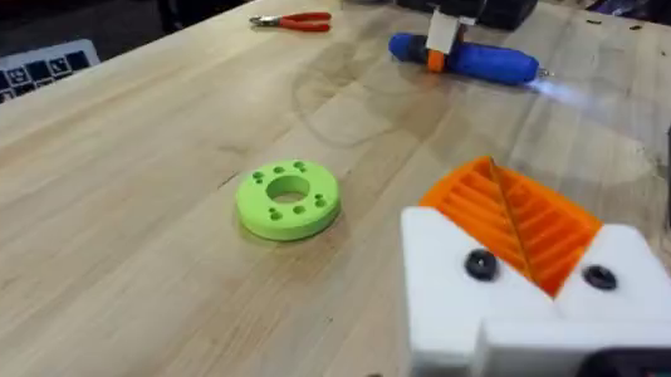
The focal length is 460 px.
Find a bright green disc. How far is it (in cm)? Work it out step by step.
Location: (280, 220)
Edge pixels: (238, 205), (338, 195)
Size in pixels = √((338 - 238)² + (205 - 195)²) = 100 px
Physical size ≈ 8.4 cm
Depth = focal length · physical size / size in pixels = 460 · 8.4 / 100 = 38.6 cm
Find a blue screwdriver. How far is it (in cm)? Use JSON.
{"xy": [499, 64], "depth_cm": 60.8}
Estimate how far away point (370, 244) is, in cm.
37.9
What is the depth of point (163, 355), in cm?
29.5
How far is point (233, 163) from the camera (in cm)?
45.8
